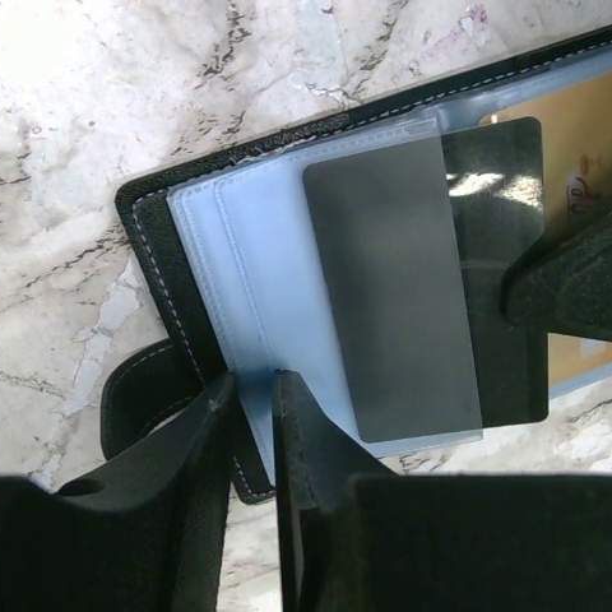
To sit at the horizontal centre of the frame, the card holder seen at 191,351 should move right.
Moving the grey card seen at 376,190 over to the card holder seen at 191,351 requires a horizontal shift in the frame to the left.
Moving the wallet over to the grey card seen at 376,190 requires a horizontal shift in the frame to the right.
Vertical direction in the photo, the gold credit card seen at 608,117 to the wallet: down.
Which way the grey card seen at 376,190 moves to reach the gold credit card seen at 608,117, left or right in the image: right.
